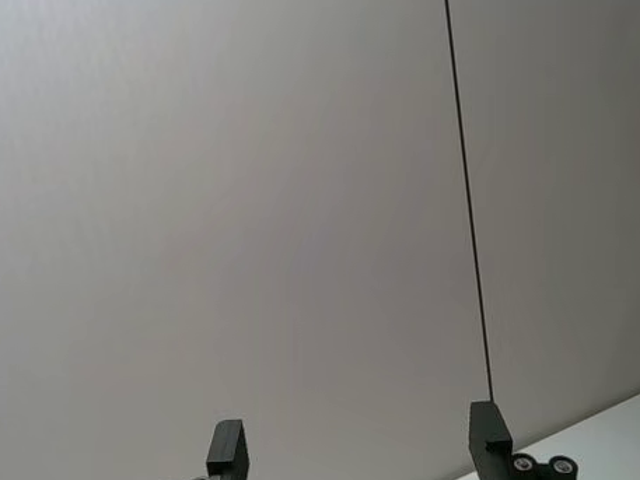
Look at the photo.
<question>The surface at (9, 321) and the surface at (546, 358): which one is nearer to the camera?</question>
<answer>the surface at (9, 321)</answer>
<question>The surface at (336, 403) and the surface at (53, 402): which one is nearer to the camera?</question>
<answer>the surface at (53, 402)</answer>
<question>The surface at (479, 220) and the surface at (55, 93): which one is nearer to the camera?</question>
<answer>the surface at (55, 93)</answer>
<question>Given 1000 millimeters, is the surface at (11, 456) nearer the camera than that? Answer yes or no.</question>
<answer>yes</answer>
